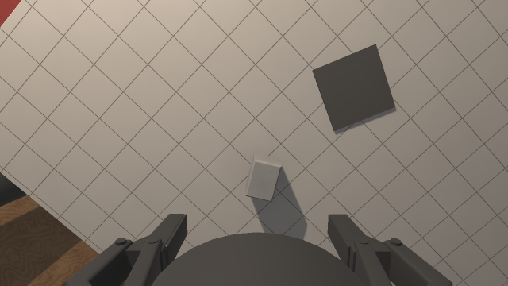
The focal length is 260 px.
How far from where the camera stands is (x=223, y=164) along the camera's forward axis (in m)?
0.277

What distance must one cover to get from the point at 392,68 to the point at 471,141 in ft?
0.377

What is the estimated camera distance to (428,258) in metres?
0.297

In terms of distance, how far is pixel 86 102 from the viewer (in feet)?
0.871

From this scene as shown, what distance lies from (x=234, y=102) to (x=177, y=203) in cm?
12.5

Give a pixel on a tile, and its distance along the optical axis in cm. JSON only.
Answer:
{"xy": [354, 87], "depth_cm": 26.2}

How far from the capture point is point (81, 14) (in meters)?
0.251

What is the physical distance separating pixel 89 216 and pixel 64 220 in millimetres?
28

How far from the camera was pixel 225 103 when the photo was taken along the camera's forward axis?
0.266 metres

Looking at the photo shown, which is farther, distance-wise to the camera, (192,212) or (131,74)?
(192,212)

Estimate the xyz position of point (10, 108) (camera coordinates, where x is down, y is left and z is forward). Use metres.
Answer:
(-0.034, 0.246, 0.266)

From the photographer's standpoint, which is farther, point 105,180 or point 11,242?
point 11,242

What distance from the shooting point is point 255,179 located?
245mm

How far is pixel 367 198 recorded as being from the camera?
0.933ft

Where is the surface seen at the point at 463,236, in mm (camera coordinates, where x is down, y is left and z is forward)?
(103, -233, 292)

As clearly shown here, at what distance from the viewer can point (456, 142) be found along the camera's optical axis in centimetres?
27.4

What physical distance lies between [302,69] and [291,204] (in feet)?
0.464

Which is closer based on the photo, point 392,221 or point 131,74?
point 131,74
